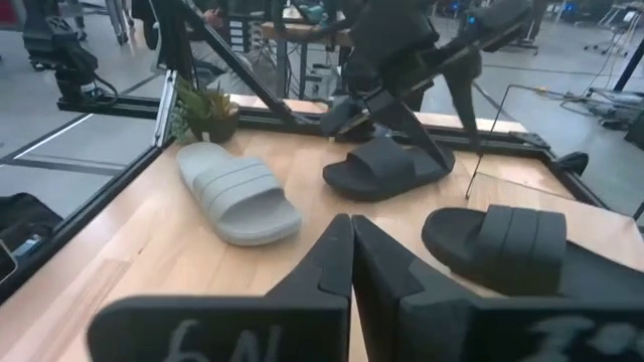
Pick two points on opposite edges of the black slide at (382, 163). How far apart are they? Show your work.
Actual size ≈ 9.6 cm
Opposite edges: (374, 139), (394, 195)
Apparent size = √((394 − 374)² + (195 − 139)²) = 59 px
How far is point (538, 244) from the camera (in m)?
0.30
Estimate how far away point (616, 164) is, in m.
2.51
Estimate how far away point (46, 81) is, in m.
3.25
